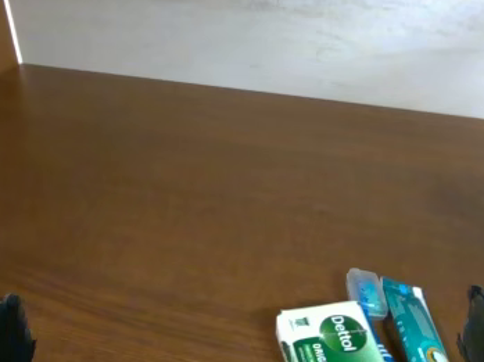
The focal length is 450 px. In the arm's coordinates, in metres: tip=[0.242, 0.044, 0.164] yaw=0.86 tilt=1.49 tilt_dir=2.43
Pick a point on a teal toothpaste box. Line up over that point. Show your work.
Teal toothpaste box: pixel (418, 334)
Spot straight below the gripper: below the image
Offset right in the image ≈ 0.107 m
Offset up in the image ≈ 0.119 m
Image right, in the arm's axes = (cos(yaw), sin(yaw)) = (cos(0.86), sin(0.86)) = (0.652, 0.758)
Image up, in the arm's axes = (-sin(yaw), cos(yaw)) = (-0.758, 0.652)
Move = offset right × image right + offset up × image up = 0.107 × (0.652, 0.758) + 0.119 × (-0.758, 0.652) = (-0.020, 0.159) m
New position = tip + move = (0.242, 0.044) + (-0.020, 0.159) = (0.222, 0.203) m
Length of the move = √((-0.020)² + 0.159²) = 0.160 m
Already lined up (within 0.02 m)? 0.160 ≥ 0.02, so no
